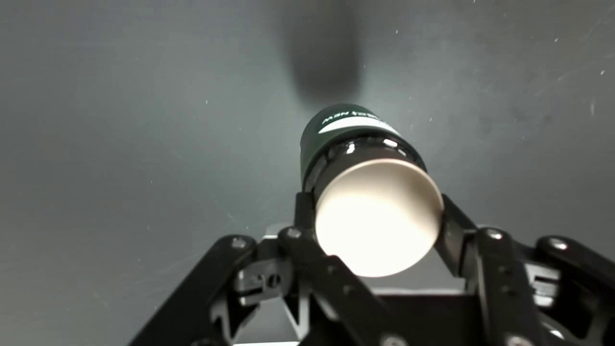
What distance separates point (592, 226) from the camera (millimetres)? 385 millimetres
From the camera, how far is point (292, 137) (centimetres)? 34.6 centimetres
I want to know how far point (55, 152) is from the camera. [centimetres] 35.7 centimetres
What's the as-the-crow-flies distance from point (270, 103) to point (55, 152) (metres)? 0.226 metres
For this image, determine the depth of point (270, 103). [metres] 0.332 metres
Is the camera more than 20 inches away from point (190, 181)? no
